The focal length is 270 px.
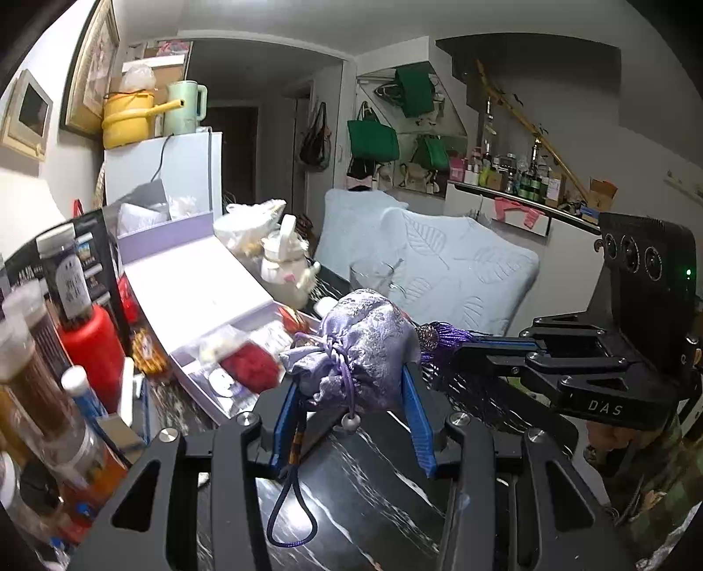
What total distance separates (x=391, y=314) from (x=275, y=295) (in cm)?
43.5

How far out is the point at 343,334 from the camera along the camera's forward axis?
11.1 centimetres

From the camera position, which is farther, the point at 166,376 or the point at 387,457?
the point at 166,376

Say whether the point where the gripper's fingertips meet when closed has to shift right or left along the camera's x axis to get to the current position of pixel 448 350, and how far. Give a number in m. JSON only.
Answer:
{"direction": "right", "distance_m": 0.059}

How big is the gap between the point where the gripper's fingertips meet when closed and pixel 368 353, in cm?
2.9

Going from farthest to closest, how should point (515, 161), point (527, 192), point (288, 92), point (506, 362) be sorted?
point (288, 92) → point (515, 161) → point (527, 192) → point (506, 362)

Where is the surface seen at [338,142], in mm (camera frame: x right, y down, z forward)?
(-93, -1221, 1876)

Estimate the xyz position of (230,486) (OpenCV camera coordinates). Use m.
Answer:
(-0.029, 0.046, 0.050)

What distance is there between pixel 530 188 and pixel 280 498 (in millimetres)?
1803

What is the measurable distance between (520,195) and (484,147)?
623mm

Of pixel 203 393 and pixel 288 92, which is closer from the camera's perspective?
pixel 203 393

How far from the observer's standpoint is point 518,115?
4.458 feet

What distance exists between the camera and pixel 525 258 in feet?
1.60

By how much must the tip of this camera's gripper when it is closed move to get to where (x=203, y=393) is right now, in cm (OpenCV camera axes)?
(-17.6, 8.1, 14.7)

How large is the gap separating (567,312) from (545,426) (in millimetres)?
1358

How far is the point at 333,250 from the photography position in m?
1.10

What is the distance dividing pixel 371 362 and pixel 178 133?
1155mm

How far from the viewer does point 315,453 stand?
11.21 inches

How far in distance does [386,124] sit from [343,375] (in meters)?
2.49

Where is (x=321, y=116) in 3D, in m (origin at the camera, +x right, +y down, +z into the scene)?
(-0.254, -1.635, 2.035)

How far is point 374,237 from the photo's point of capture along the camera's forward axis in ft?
3.15

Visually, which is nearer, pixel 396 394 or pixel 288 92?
pixel 396 394

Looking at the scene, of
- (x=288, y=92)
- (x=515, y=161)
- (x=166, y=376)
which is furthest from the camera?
(x=288, y=92)

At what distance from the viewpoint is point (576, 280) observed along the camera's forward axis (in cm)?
114.8

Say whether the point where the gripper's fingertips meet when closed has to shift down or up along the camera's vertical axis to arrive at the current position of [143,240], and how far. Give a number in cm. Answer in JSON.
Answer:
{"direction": "up", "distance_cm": 14.2}

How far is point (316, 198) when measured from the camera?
245.6 cm

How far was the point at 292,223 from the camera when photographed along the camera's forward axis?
18.95 inches
